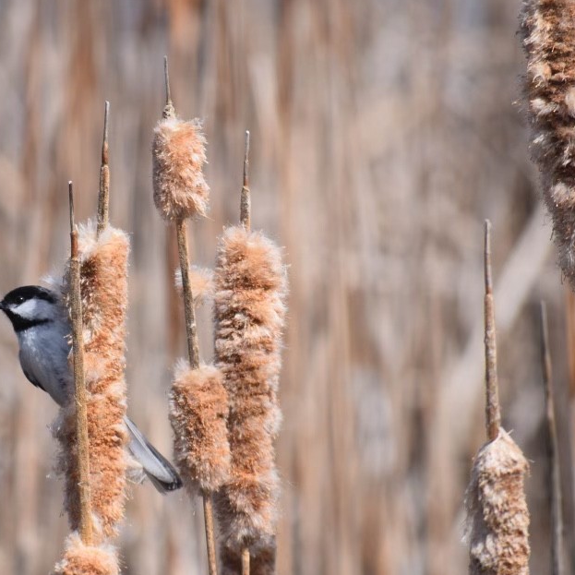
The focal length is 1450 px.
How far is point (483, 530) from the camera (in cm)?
66.3
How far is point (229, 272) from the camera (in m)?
0.684
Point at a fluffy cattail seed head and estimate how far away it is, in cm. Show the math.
Position in the image: (249, 381)
Edges: (249, 231), (249, 545)
Size in the image = 545 - 231 = 314 px
Physical size ≈ 14.8 cm
Distance from the camera = focal length × physical size / size in the image = 1450 × 14.8 / 314 = 68.3 cm
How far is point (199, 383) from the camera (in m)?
0.668
